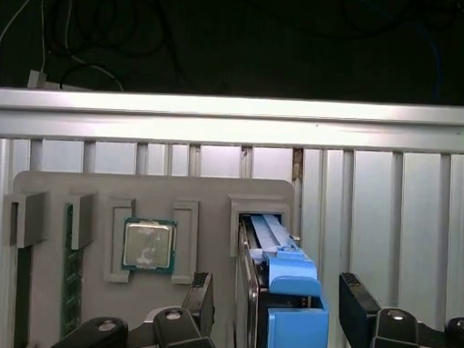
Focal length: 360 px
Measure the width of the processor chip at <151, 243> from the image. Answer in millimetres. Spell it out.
thirty-seven millimetres
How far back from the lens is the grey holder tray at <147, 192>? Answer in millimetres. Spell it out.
two hundred sixty-three millimetres
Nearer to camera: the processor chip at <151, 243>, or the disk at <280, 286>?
the disk
